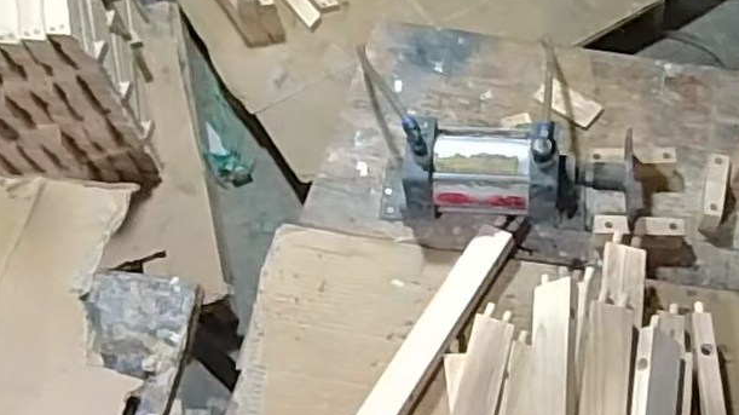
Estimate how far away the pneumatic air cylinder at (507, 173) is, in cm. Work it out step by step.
Edges: (400, 167), (636, 170)
Physical span ≈ 28.7 cm
Apparent span = √((636 - 400)² + (170 - 167)²) = 236 px
Focal length ≈ 760 px
Depth = focal length × physical span / apparent span = 760 × 28.7 / 236 = 92.4 cm
